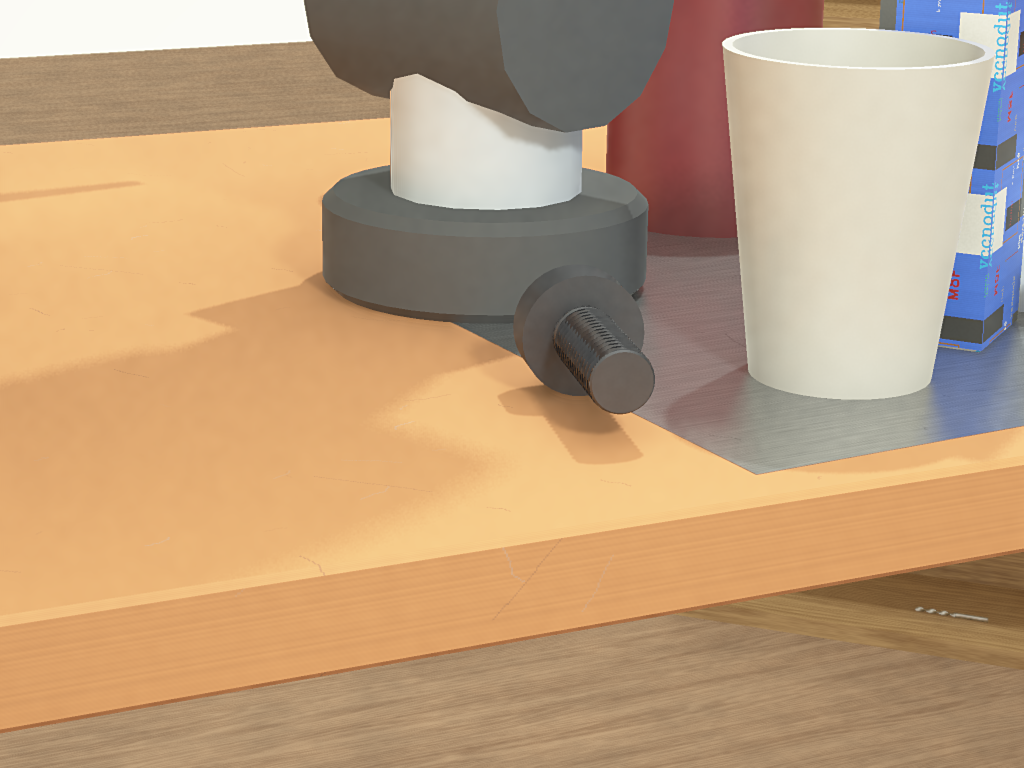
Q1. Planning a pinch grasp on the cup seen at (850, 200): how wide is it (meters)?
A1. about 0.069 m

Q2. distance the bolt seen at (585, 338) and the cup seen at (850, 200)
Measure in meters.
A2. about 0.089 m

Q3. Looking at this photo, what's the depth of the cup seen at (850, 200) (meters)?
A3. about 0.695 m

